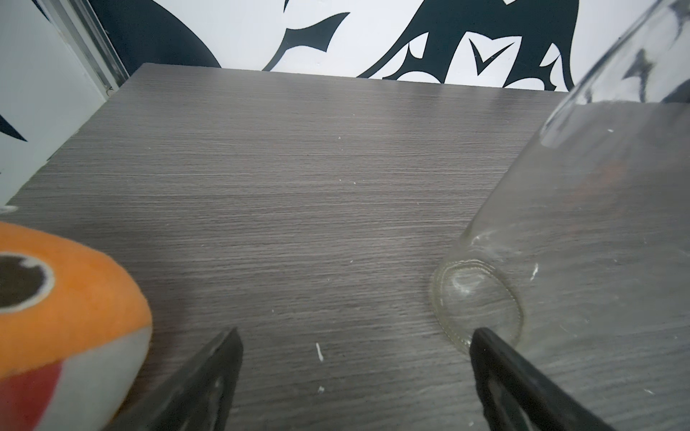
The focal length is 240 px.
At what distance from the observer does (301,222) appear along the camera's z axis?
0.700ft

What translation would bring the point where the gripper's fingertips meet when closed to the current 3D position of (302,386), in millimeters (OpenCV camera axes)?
(-29, 48, 46)

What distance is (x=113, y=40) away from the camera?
35.1 cm

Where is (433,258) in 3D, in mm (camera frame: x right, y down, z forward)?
(69, 41, 204)

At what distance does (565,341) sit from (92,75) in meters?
0.587

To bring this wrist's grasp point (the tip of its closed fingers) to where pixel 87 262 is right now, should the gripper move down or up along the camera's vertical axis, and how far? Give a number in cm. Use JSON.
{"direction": "up", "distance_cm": 2.6}

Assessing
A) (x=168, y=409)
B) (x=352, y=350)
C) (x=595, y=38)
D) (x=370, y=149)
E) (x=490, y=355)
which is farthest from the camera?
(x=595, y=38)

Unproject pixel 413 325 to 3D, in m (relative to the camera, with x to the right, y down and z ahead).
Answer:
(0.043, 0.078, 0.169)

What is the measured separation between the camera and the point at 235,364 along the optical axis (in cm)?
9.4

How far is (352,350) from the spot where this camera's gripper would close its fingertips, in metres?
0.070

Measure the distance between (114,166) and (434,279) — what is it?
311mm

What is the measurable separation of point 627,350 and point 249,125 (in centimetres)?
39.7

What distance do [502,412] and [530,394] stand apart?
0.069ft

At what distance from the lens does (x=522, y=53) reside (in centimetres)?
42.4

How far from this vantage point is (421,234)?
219 mm

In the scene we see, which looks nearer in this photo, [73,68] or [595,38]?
[73,68]

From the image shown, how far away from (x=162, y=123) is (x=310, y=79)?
22.0cm

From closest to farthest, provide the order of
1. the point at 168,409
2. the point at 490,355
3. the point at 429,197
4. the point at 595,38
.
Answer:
the point at 168,409 → the point at 490,355 → the point at 429,197 → the point at 595,38

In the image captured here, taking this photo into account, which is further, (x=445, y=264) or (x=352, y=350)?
(x=445, y=264)

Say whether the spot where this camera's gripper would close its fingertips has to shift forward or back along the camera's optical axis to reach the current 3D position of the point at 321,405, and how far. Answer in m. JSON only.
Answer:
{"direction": "forward", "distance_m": 0.041}

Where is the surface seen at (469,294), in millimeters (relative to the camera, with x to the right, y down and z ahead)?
(91, 64, 187)

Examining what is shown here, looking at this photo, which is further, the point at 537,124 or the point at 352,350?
the point at 537,124

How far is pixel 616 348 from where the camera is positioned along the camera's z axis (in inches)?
6.84

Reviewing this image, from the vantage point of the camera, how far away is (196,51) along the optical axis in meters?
0.371

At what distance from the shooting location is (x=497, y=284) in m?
0.196

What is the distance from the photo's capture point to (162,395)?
6.4cm
